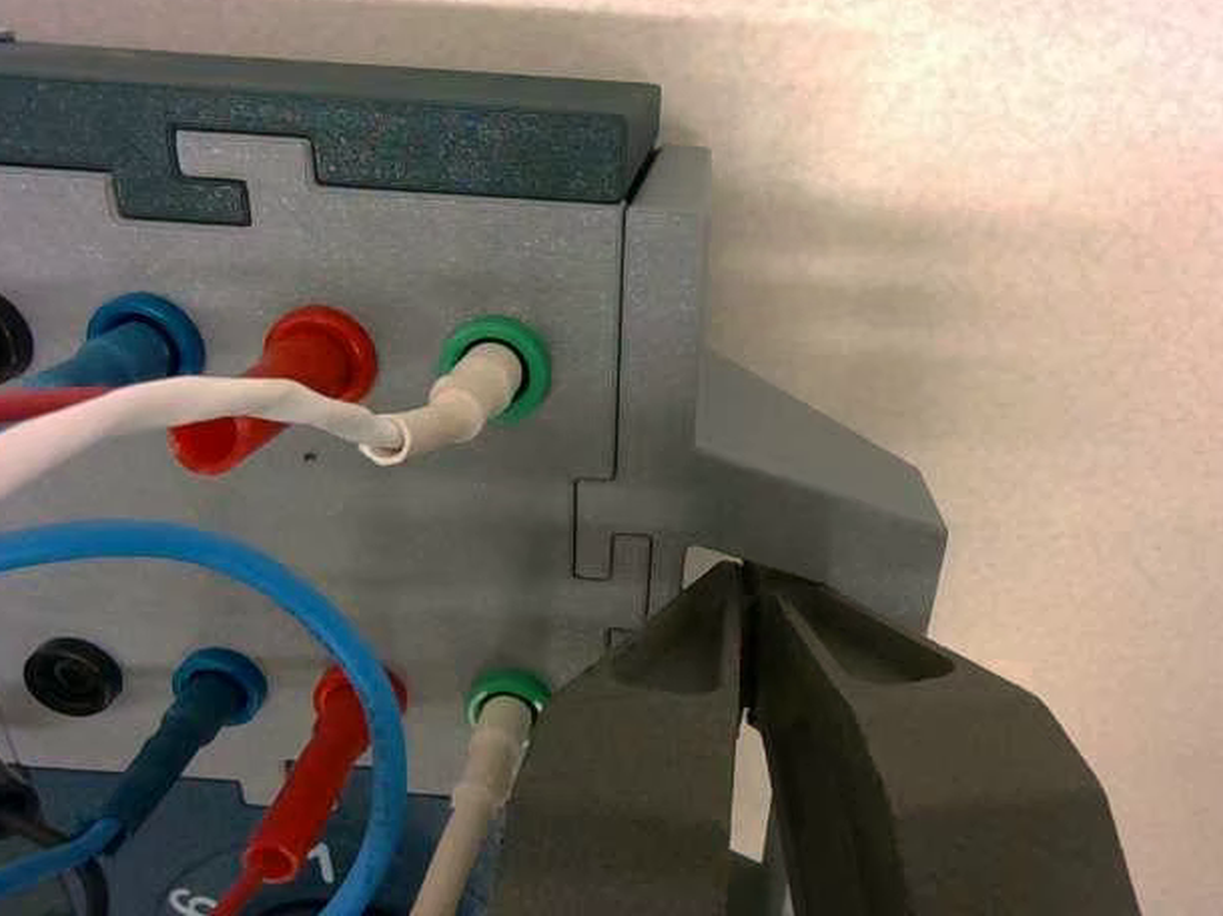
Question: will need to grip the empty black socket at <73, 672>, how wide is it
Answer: I'd estimate 0.017 m.

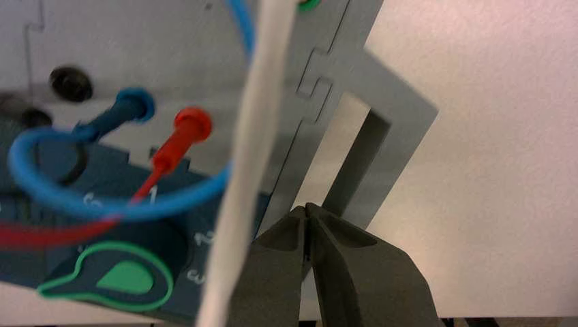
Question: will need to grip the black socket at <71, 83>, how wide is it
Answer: I'd estimate 0.017 m.

